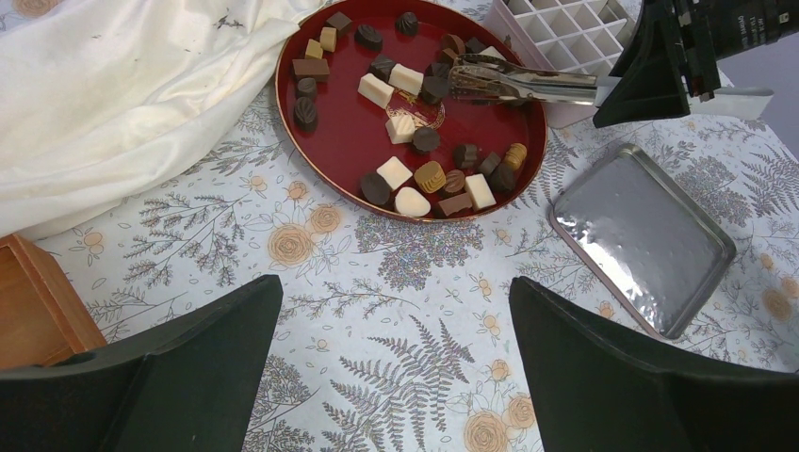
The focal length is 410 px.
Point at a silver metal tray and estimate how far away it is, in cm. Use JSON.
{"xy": [656, 249], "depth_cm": 46.1}
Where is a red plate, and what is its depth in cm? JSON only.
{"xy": [345, 148], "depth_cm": 41.4}
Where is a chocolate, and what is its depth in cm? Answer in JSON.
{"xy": [367, 35], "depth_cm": 46.4}
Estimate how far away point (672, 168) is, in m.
0.524
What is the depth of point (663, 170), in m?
0.502
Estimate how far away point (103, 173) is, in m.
0.298
